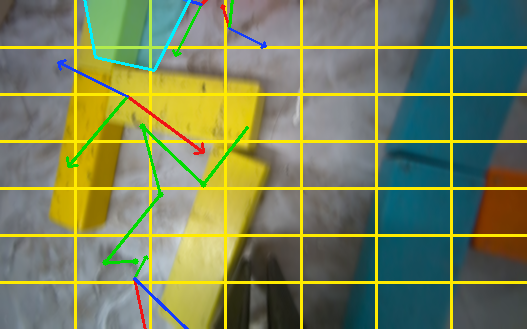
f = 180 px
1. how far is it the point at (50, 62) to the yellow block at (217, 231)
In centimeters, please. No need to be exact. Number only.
18
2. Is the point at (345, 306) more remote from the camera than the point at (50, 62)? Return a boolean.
false
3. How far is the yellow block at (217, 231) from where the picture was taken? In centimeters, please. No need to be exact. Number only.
9
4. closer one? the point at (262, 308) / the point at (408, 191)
point at (408, 191)
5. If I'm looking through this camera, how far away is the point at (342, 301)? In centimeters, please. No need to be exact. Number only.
9
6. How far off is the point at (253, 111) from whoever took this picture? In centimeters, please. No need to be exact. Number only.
9
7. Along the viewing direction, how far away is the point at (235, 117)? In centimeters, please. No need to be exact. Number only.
9
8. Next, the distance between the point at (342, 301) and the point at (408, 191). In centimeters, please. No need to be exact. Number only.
6
